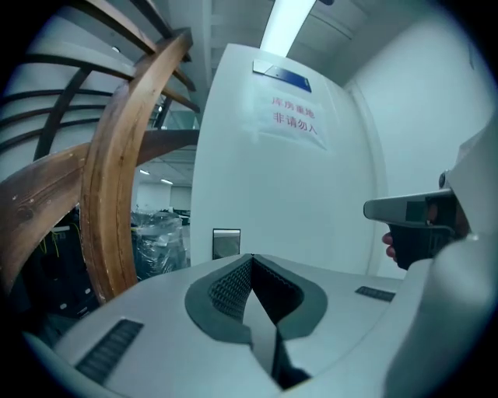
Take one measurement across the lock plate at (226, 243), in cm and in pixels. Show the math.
Physical span ≈ 6.5 cm
Edges: (212, 244), (240, 244)
Span in the image = 240 − 212 = 28 px
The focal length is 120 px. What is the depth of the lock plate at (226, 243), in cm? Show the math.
Depth = focal length × physical span ÷ span in the image = 120 × 6.5 ÷ 28 = 27.9 cm
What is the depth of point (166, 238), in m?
0.770
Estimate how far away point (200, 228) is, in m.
0.255
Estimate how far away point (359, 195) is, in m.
0.427
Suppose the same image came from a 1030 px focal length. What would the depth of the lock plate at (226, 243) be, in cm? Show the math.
Depth = focal length × physical span ÷ span in the image = 1030 × 6.5 ÷ 28 = 239.1 cm
